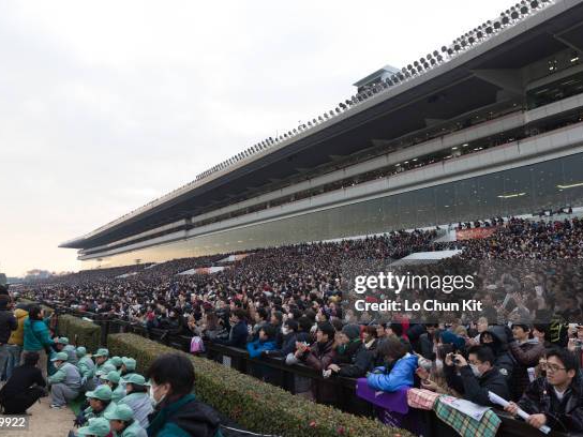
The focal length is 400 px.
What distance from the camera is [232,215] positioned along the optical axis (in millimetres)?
58358

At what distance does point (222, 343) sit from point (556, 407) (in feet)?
17.4

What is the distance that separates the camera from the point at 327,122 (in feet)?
106

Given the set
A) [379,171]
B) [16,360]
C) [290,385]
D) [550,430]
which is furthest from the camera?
[379,171]

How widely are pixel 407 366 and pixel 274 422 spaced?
1.44m

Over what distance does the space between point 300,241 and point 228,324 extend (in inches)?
1384

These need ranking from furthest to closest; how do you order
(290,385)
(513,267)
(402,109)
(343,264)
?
1. (402,109)
2. (343,264)
3. (513,267)
4. (290,385)

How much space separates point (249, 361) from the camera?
619cm

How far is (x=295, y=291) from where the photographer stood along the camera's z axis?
14147mm

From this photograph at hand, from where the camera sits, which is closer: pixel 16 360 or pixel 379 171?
pixel 16 360

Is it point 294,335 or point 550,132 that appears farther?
point 550,132

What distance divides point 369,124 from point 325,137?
4218 mm

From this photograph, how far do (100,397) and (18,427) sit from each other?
2581mm

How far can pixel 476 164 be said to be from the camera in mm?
26815

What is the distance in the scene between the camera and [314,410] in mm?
3846

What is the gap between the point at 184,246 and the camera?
224ft

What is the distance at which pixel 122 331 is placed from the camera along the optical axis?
35.2 feet

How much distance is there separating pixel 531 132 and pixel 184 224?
2207 inches

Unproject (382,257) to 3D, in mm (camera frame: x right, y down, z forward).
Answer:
(5089, 2198, 22819)

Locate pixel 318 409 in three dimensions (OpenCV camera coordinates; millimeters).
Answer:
(260, 1832, 3870)

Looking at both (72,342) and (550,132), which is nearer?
(72,342)

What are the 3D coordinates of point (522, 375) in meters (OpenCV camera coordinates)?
(2.35, 1.60, 4.17)

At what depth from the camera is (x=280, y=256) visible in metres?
35.1
